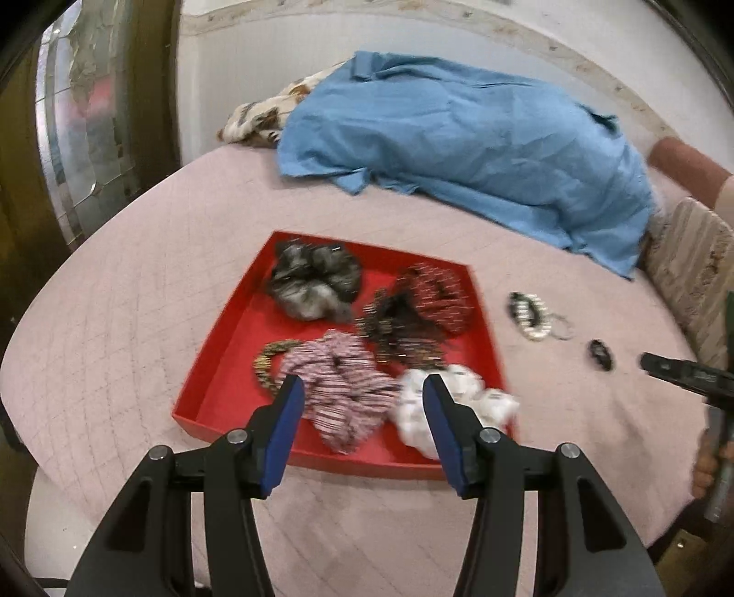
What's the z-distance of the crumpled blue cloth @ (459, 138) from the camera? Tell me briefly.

About 19 inches from the camera.

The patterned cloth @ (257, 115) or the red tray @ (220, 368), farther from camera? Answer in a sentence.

The farther one is the patterned cloth.

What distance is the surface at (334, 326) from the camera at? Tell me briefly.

About 10 inches.

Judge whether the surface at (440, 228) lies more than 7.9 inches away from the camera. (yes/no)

Yes

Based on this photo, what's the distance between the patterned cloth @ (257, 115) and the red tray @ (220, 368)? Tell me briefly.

About 26 inches.

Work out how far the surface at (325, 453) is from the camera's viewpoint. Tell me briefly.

About 7 inches from the camera.

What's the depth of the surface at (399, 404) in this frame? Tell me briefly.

7 inches from the camera.

